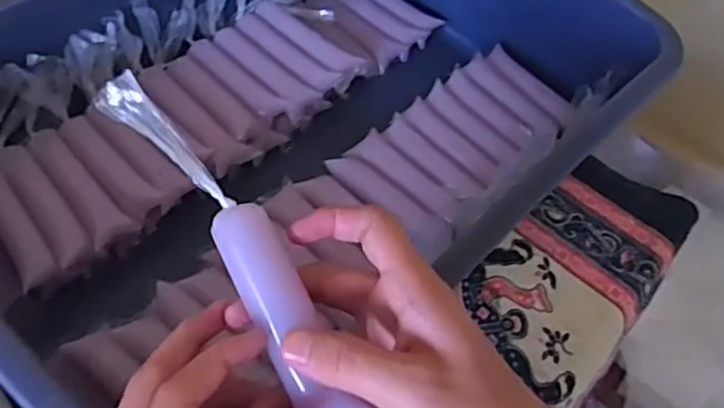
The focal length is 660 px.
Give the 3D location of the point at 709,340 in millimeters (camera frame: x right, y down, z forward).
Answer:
(431, 164, 849)

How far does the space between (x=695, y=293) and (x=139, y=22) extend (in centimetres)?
74.7

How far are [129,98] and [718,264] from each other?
823mm

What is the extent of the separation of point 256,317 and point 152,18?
32.9 centimetres

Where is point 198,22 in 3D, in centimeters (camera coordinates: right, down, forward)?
(-14.3, -15.9, 55.6)

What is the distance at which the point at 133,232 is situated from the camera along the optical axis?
485 mm

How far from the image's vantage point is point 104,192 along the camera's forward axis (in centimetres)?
49.1

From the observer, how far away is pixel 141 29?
51.9 cm

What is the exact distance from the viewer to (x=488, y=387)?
0.26 meters

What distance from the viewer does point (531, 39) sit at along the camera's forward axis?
583mm

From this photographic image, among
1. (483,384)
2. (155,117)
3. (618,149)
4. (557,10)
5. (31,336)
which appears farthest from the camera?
(618,149)

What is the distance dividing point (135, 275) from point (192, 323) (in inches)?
8.54

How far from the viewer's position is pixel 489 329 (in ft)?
1.66

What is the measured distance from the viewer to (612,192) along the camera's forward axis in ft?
1.88

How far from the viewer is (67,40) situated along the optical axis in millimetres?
475

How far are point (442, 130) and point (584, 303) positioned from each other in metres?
0.17

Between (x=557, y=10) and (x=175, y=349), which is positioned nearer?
(x=175, y=349)

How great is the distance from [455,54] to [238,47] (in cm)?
20.1

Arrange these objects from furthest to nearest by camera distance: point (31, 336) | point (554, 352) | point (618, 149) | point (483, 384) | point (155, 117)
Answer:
1. point (618, 149)
2. point (554, 352)
3. point (31, 336)
4. point (155, 117)
5. point (483, 384)

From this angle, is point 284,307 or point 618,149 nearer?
point 284,307

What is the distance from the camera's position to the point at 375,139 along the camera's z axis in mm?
536

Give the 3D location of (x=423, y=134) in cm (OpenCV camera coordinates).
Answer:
(5.1, -6.0, 54.3)

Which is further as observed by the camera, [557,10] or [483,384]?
[557,10]
